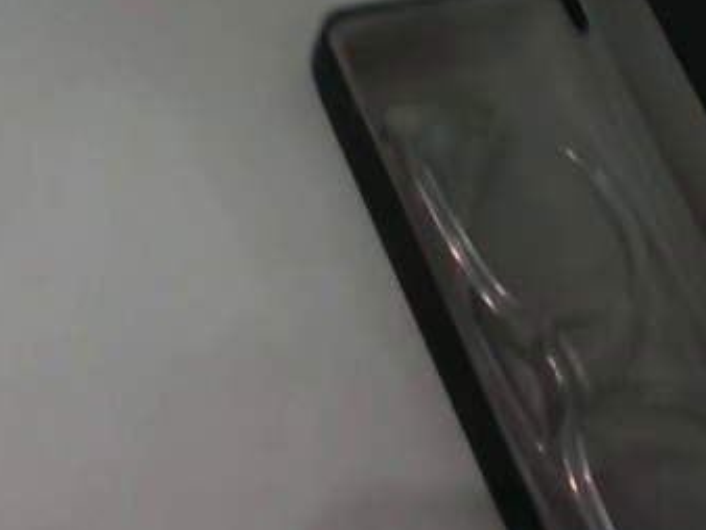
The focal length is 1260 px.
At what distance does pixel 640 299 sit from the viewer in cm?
26.6

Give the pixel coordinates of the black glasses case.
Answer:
(663, 318)

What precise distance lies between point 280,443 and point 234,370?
0.055 feet

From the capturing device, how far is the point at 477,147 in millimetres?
270

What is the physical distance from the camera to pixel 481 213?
0.869 feet

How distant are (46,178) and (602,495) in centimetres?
12.5

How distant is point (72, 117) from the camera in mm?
260

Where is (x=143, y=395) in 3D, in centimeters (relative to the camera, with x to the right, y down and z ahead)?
(-3.9, 2.4, 24.3)

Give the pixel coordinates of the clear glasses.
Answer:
(625, 420)

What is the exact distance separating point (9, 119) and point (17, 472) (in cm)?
7.0

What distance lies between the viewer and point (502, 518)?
253 mm

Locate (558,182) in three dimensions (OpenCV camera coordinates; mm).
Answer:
(45, -18, 272)

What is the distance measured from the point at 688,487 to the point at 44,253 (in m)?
0.14

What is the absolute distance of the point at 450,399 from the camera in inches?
10.20

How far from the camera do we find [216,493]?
9.49 inches

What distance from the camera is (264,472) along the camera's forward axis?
244 mm
